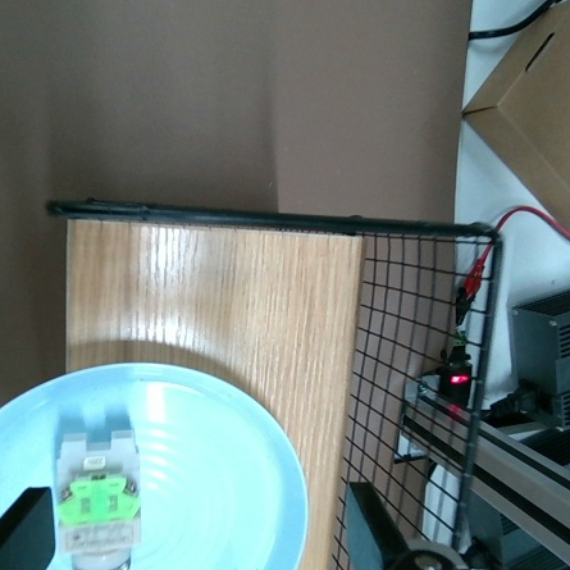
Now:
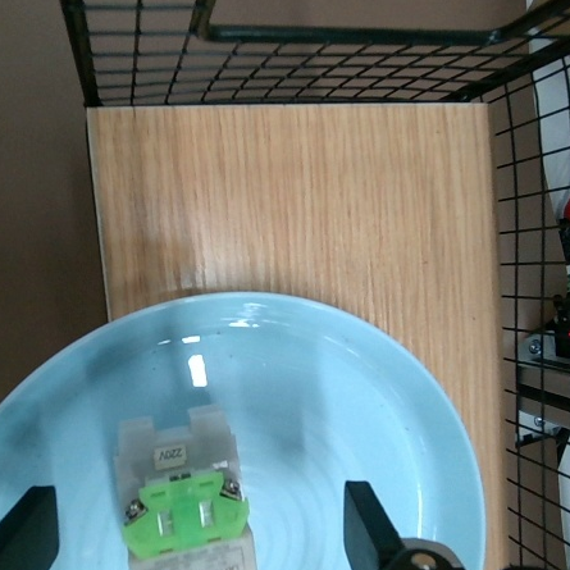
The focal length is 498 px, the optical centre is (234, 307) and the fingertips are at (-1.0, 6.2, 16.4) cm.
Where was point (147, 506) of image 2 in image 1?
[74, 494]
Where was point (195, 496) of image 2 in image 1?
[106, 491]
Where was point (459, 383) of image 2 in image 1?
[312, 430]
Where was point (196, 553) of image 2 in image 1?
[102, 526]
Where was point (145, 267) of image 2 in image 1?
[96, 331]
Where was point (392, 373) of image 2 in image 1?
[257, 423]
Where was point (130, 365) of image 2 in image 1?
[76, 398]
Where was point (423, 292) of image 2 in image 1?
[294, 366]
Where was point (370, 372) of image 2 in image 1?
[243, 420]
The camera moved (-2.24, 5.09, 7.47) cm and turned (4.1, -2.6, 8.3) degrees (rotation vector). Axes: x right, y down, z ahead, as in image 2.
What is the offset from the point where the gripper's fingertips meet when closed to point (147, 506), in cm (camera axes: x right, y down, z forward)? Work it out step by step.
Same point in image 1: (74, 494)
Lens distortion: small
Without the rotation = (74, 494) rotated by (-4.1, 2.6, -8.3) degrees = (126, 553)
Parallax in y = 553 - 506 = 47 px
Pixels from centre = 553 - 307 = 246 px
Depth = (focal length * move down - pixels from centre * move ahead) / parallax = (498 * 5.09 - 246 * 7.47) / 47 = (2534.82 - 1837.62) / 47 = 697.2 / 47 = 14.8 cm
Right of the camera = (x - centre x) * depth / focal length = (147 - 234) * 14.8 / 498 = -2.6 cm
Down from the camera = (y - centre y) * depth / focal length = (506 - 307) * 14.8 / 498 = 5.9 cm
From the fingertips = (right, down, depth) - fingertips = (-2.6, 5.9, 14.8) - (-1.0, 6.2, 16.4) = (-1.6, -0.3, -1.6) cm
Would closing now pinch that exact spot? yes
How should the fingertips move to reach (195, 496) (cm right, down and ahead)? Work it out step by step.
Same point in image 1: (106, 491)
Lens distortion: small
Without the rotation = (106, 491) rotated by (-4.1, 2.6, -8.3) degrees = (157, 546)
Parallax in y = 546 - 496 = 50 px
Pixels from centre = 546 - 307 = 239 px
Depth = (focal length * move down - pixels from centre * move ahead) / parallax = (498 * 5.09 - 239 * 7.47) / 50 = (2534.82 - 1785.33) / 50 = 749.49 / 50 = 15.0 cm
Right of the camera = (x - centre x) * depth / focal length = (195 - 234) * 15.0 / 498 = -1.2 cm
Down from the camera = (y - centre y) * depth / focal length = (496 - 307) * 15.0 / 498 = 5.7 cm
From the fingertips = (right, down, depth) - fingertips = (-1.2, 5.7, 15.0) - (-1.0, 6.2, 16.4) = (-0.2, -0.5, -1.4) cm
Would closing now pinch that exact spot? yes
